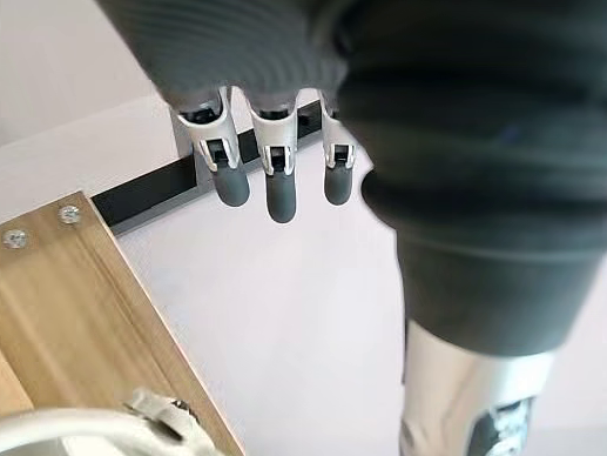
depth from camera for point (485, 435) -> That's 65 mm.
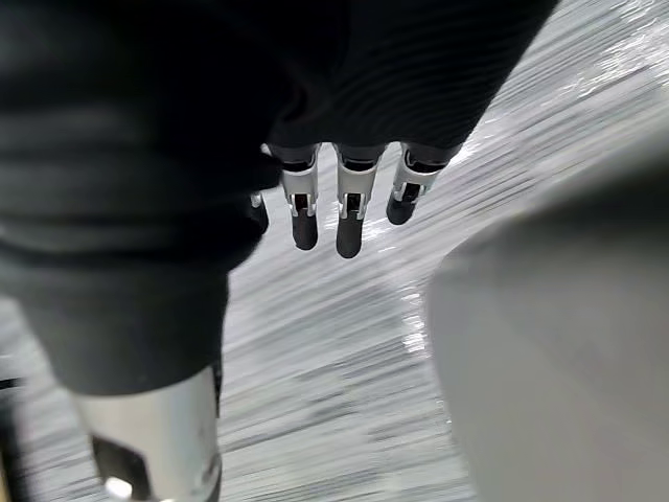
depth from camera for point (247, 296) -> That's 679 mm.
